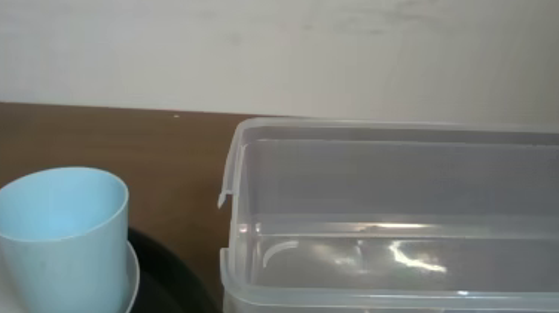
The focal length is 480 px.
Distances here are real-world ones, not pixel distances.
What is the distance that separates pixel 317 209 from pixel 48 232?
0.200 meters

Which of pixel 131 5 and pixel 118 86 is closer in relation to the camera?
pixel 131 5

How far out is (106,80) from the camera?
0.617 m

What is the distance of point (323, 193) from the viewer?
384 mm

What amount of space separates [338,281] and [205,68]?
0.348 m

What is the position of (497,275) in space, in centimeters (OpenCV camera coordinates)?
(16.7, 9.1, 36.8)

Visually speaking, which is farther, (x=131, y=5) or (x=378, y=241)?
(x=131, y=5)

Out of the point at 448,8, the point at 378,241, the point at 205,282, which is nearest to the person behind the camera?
the point at 205,282

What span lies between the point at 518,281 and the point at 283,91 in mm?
353

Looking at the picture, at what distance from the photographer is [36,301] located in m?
0.270

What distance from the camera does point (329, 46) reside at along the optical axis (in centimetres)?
58.4

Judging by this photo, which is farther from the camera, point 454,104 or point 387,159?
point 454,104

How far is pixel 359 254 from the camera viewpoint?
38.0cm

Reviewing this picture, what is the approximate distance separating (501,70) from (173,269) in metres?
0.466

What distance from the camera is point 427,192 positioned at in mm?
387

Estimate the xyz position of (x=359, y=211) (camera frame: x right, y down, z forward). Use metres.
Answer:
(0.065, 0.045, 0.396)

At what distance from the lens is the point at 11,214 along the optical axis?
27.2cm

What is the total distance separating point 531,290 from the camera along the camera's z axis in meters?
0.355

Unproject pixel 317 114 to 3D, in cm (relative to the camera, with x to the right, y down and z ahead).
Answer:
(4.9, -5.3, 62.6)

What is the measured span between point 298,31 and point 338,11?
0.171 feet

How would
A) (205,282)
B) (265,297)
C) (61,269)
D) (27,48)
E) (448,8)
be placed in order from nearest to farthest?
(265,297) < (61,269) < (205,282) < (448,8) < (27,48)

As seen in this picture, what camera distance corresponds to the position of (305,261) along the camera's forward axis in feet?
1.212

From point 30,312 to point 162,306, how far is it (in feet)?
0.264
